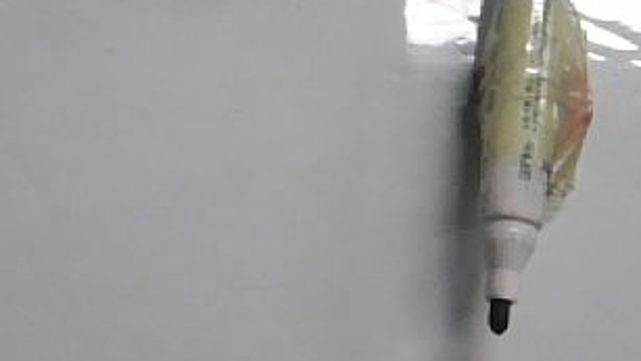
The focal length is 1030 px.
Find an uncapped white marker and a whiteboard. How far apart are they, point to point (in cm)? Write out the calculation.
Uncapped white marker: pixel (529, 76), depth ≈ 24.9 cm
Whiteboard: pixel (32, 157), depth ≈ 27.0 cm
Gap across the image ≈ 12.9 cm
Depth gap = 27.0 - 24.9 = 2.1 cm
Total distance = √(gap across the image² + depth gap²) = √(12.9² + 2.1²) = 13.1 cm
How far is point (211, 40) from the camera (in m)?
0.281
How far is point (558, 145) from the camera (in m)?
0.257
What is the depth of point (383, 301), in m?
0.262
